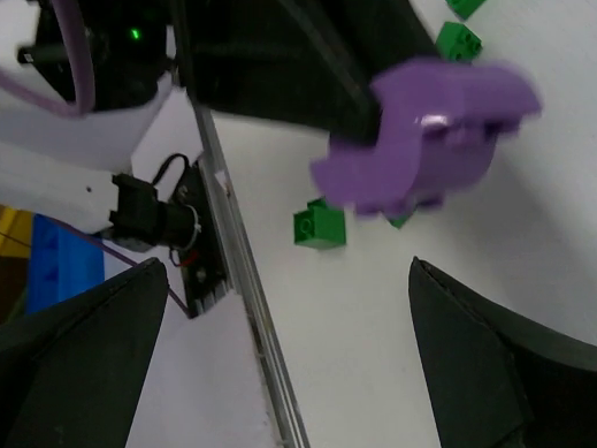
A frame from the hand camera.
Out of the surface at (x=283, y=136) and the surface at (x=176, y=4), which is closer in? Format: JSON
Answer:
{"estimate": "surface at (x=176, y=4)"}
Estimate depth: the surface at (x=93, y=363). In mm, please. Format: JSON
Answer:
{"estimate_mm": 99}
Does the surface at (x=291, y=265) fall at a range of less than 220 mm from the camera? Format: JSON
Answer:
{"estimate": false}
